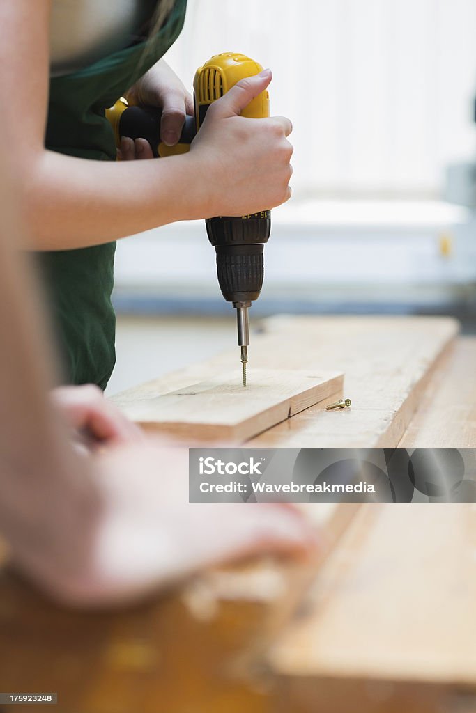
The drill bit at 243,333: how wide? Answer: About 0.4 inches across.
Sanity check: how long is the yellow cordless drill at 220,229 really? Answer: Maybe 10.8 inches.
How far away does the drill bit at 243,333 sit from the point where this was shot? Answer: The camera is 41.6 inches from the drill bit at 243,333.
Report the longest visible dimension of the drill bit at 243,333. Answer: Maybe 2.9 inches.
